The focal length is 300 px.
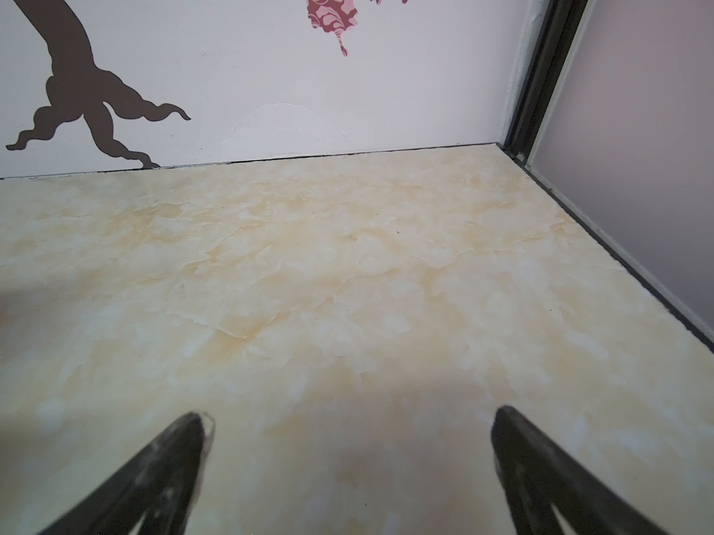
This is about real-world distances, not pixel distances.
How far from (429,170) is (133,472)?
381 mm

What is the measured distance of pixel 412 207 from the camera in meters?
0.330

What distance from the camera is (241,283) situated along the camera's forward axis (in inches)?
10.07

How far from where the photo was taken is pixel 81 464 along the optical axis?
0.545ft

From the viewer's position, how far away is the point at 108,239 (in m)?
0.297

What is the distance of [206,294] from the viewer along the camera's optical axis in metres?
0.248

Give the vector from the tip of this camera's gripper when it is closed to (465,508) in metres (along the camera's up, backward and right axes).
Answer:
(-0.065, -0.059, 0.058)

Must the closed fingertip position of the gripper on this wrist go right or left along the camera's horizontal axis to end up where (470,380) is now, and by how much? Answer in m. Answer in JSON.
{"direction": "right", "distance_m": 0.077}

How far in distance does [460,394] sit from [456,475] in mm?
42

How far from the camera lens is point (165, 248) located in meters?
0.287

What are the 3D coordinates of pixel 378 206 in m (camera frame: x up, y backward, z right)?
(0.064, -0.332, 0.023)

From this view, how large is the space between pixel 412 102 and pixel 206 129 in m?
0.301

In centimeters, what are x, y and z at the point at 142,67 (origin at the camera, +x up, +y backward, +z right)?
(24.3, -36.9, -27.9)

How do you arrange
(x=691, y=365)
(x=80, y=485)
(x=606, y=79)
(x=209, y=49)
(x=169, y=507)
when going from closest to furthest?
(x=169, y=507) < (x=80, y=485) < (x=691, y=365) < (x=606, y=79) < (x=209, y=49)

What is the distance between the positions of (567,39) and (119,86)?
57.7 cm

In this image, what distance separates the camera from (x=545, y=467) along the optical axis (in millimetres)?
77

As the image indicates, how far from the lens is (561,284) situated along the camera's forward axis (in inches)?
9.95

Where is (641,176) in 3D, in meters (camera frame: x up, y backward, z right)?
(0.088, -0.315, 0.293)

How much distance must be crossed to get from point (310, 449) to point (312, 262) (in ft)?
0.469

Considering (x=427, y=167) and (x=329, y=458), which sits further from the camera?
(x=427, y=167)

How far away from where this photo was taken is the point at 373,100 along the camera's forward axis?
425mm

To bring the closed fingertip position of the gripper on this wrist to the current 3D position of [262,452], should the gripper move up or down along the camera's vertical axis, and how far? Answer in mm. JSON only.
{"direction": "down", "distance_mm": 50}

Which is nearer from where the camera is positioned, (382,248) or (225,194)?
(382,248)

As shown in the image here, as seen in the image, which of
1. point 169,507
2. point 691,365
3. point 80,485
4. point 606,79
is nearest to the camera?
point 169,507

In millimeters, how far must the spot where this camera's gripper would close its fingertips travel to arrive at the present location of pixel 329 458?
90

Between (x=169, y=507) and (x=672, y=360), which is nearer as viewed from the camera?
(x=169, y=507)

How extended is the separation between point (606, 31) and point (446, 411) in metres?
0.419
